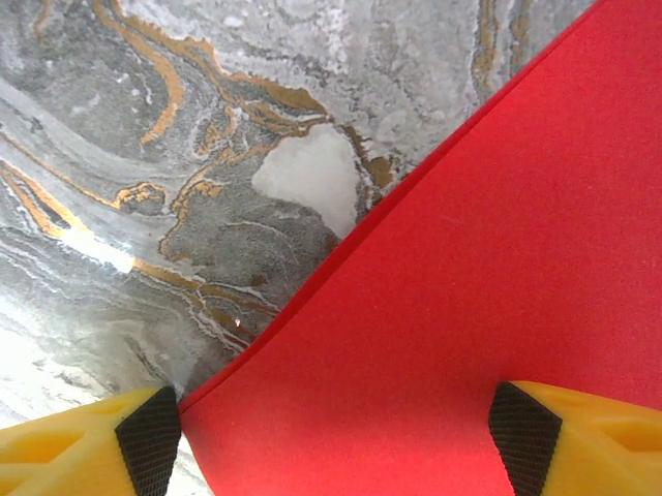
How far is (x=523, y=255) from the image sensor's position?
7.9 cm

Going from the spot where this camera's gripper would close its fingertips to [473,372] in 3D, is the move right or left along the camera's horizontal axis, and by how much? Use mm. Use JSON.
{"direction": "right", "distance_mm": 30}

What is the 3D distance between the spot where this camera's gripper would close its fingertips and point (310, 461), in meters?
0.016

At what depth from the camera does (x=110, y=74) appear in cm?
7.1

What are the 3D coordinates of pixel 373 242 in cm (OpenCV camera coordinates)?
(0.8, -0.1, 7.9)

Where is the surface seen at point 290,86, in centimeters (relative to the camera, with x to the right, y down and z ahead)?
(-0.7, -2.9, 7.1)

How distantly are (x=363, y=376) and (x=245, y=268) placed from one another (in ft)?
0.114

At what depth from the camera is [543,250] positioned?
79mm

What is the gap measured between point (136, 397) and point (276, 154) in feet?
0.189

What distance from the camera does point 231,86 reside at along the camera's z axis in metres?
0.071

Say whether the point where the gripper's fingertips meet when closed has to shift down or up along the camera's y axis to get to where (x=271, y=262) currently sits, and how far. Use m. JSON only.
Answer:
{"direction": "up", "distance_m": 0.032}

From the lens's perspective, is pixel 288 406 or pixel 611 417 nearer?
pixel 611 417

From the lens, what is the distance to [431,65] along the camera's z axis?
70 millimetres

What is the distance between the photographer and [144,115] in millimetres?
73

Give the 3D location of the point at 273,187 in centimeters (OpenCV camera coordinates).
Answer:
(-1.1, -1.2, 7.7)

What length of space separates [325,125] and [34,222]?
61 millimetres

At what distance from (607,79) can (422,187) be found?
0.037 m

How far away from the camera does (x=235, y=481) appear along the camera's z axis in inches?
3.81

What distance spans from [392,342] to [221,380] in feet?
0.128

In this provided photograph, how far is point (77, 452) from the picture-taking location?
63 mm

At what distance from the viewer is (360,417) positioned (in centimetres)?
9.1

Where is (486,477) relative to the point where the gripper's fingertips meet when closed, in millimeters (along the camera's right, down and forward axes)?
(36, 20, 3)
